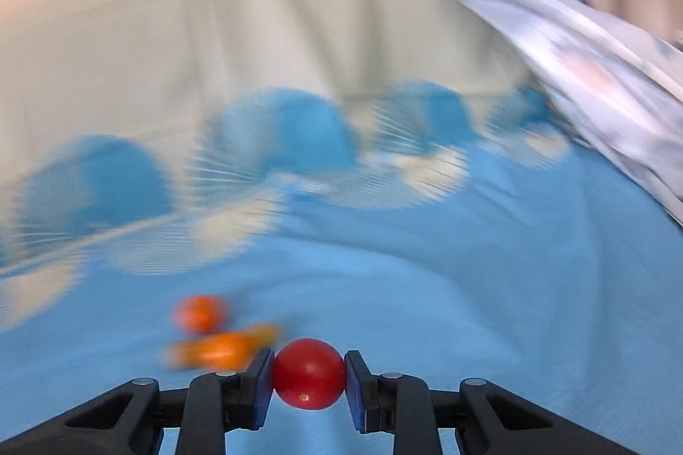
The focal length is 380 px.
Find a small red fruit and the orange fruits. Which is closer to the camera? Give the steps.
Small red fruit: pixel (309, 374), depth ≈ 12.0 cm
Orange fruits: pixel (213, 340), depth ≈ 28.5 cm
Depths: 12.0 < 28.5
Answer: small red fruit
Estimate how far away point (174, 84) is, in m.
0.468
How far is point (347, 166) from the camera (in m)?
0.552
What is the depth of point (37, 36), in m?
0.363
